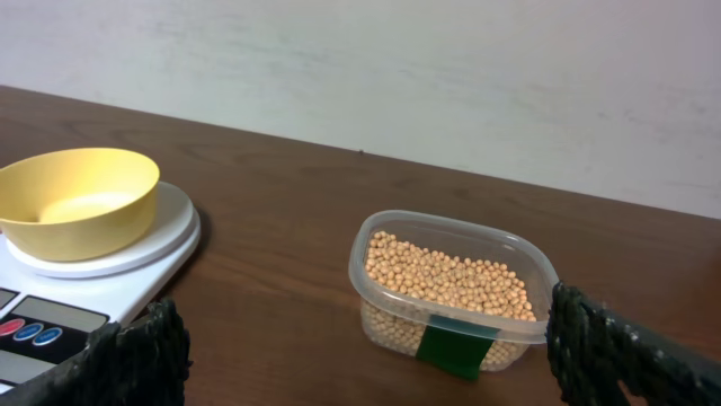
How far across, left or right, is the bowl near (76,192) from the jaws in cm?
left 25.5
What's the straight-line gap from fingertip to the scale near (63,298) in cm? Number only.
27.6
In end-effector terms, how much left/right and up/down until the tool tip points at the green label near (452,350) in cm?
right 6.8, down 13.6
If the gripper moves 10 cm in the direction it points, is it still short of the bowl near (76,192), or not? Reply YES or NO.
YES
i need the depth for the green label near (452,350)
[cm] Number only.
26.3
